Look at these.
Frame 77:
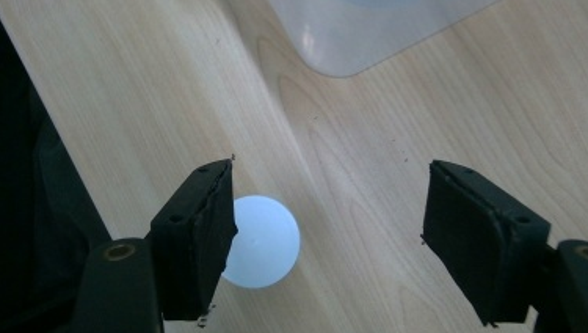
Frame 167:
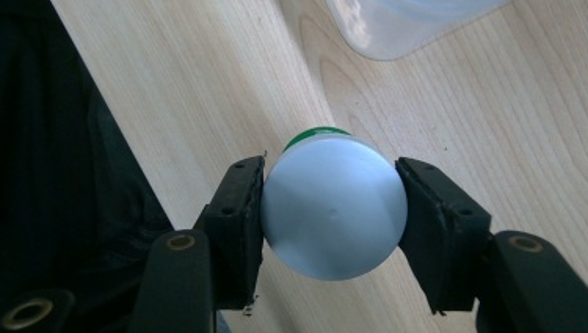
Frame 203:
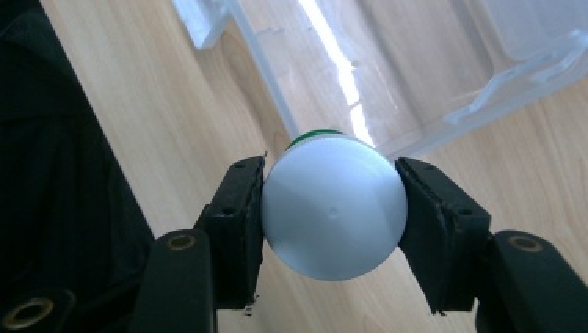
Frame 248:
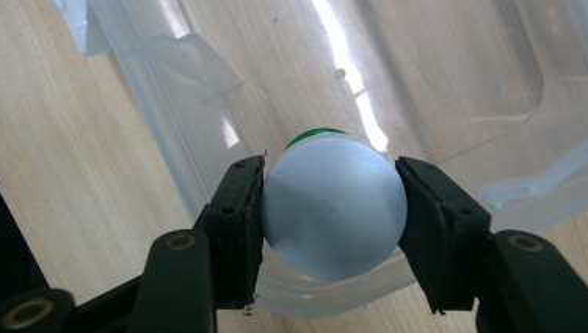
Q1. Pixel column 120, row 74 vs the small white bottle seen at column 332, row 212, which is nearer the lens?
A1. the small white bottle seen at column 332, row 212

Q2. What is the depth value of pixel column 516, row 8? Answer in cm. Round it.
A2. roughly 19 centimetres

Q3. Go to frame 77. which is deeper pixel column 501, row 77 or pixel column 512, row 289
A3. pixel column 501, row 77

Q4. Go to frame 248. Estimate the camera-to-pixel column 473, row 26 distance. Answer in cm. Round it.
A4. roughly 19 centimetres

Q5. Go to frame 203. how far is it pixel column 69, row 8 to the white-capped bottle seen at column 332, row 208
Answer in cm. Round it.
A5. roughly 33 centimetres

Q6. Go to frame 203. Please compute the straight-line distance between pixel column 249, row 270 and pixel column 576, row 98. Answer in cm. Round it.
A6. roughly 34 centimetres

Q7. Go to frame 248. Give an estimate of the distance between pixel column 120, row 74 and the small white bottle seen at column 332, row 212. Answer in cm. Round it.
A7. roughly 18 centimetres

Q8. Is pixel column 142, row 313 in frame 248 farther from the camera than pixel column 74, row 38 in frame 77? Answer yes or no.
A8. no

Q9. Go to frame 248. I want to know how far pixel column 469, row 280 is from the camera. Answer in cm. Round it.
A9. roughly 7 centimetres

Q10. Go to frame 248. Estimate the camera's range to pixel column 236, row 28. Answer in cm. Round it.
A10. roughly 20 centimetres

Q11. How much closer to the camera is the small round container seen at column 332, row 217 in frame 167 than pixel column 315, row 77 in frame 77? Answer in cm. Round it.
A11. 13 centimetres

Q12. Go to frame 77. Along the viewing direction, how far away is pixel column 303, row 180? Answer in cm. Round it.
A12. roughly 21 centimetres

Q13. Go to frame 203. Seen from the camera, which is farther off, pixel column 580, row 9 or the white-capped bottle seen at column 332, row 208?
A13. pixel column 580, row 9

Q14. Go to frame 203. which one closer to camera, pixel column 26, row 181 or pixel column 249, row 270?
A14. pixel column 249, row 270

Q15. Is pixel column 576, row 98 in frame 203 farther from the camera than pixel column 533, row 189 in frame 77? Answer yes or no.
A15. yes

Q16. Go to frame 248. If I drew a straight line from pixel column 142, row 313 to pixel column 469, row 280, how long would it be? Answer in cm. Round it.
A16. roughly 6 centimetres

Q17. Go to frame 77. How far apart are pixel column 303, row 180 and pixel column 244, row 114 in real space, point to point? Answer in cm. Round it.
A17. roughly 5 centimetres

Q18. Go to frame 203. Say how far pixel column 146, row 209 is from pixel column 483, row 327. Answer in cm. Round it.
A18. roughly 28 centimetres

